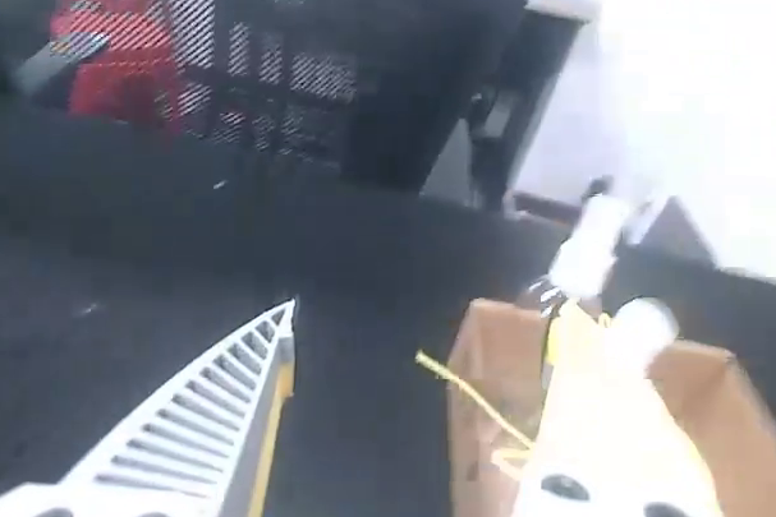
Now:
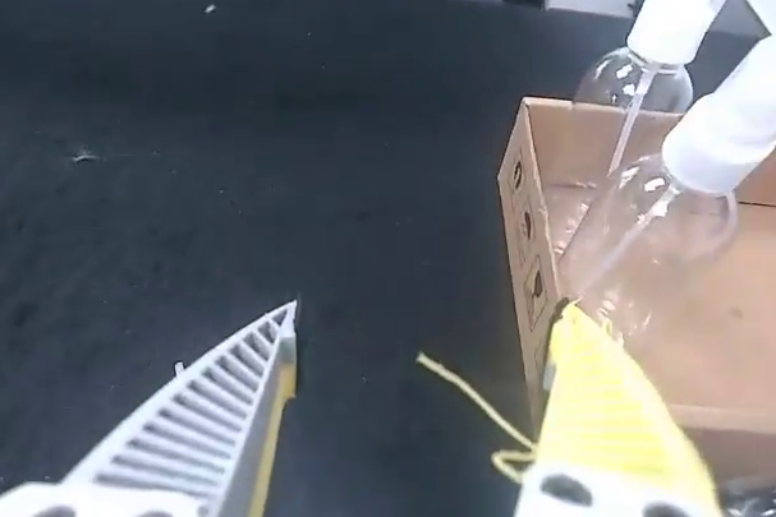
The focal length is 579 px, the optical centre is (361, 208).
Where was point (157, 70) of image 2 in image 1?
[166, 235]
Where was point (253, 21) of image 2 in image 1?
[254, 199]
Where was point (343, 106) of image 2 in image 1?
[322, 283]
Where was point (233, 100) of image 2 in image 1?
[228, 268]
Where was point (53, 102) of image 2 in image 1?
[70, 254]
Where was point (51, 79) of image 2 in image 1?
[72, 233]
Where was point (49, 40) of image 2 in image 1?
[75, 197]
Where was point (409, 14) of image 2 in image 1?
[387, 207]
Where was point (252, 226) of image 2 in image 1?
hidden
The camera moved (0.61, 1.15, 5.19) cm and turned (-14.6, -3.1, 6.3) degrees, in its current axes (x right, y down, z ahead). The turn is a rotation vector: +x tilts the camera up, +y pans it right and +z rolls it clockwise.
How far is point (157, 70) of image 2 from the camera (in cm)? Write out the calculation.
Match in image 1: (166, 235)
Lens distortion: small
Without the rotation = (166, 235) rotated by (14.6, 3.1, -6.3) degrees = (194, 107)
Parallax in x = 194 - 157 = 37 px
Pixels from centre = 194 - 361 = -167 px
Depth = (focal length * move right - pixels from centre * move ahead) / parallax = (579 * 0.61 - (-167) * 5.19) / 37 = (353.19 - (-866.73)) / 37 = 1219.92 / 37 = 33.0 cm
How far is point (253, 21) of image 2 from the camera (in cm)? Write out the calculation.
Match in image 1: (254, 199)
Lens distortion: small
Without the rotation = (254, 199) rotated by (14.6, 3.1, -6.3) degrees = (274, 59)
Parallax in y = 59 - 21 = 38 px
Pixels from centre = 59 - 208 = -149 px
Depth = (focal length * move down - pixels from centre * move ahead) / parallax = (579 * 1.15 - (-149) * 5.19) / 38 = (665.85 - (-773.31)) / 38 = 1439.16 / 38 = 37.9 cm
